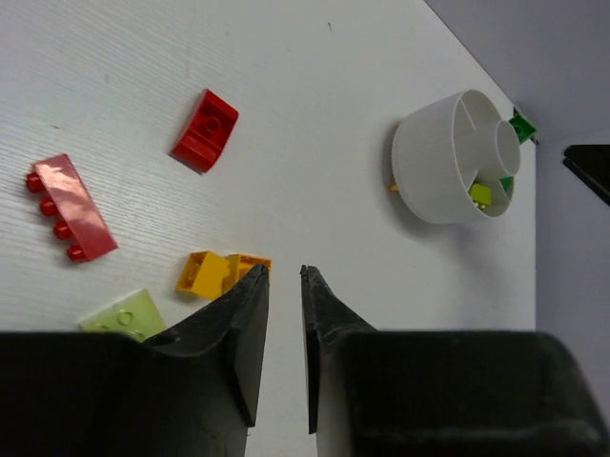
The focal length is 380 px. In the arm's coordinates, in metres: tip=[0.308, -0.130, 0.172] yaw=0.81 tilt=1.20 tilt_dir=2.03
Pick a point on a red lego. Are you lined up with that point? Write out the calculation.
Red lego: pixel (53, 175)
Going straight down, the gripper lands at: (146, 284)
Gap right in the picture ~ -0.067 m
Gap up in the picture ~ 0.060 m
Picture right, in the arm's axes = (cos(yaw), sin(yaw)) = (cos(0.81), sin(0.81)) = (0.689, 0.724)
Picture up, in the arm's axes = (-sin(yaw), cos(yaw)) = (-0.724, 0.689)
Move = gap right * picture right + gap up * picture up = -0.067 * (0.689, 0.724) + 0.060 * (-0.724, 0.689) = (-0.090, -0.007) m
Goal = tip + move = (0.308, -0.130) + (-0.090, -0.007) = (0.218, -0.137) m
Distance to move = sqrt((-0.090)**2 + (-0.007)**2) = 0.090 m
Lined up (within 0.02 m)? 0.090 >= 0.02, so no
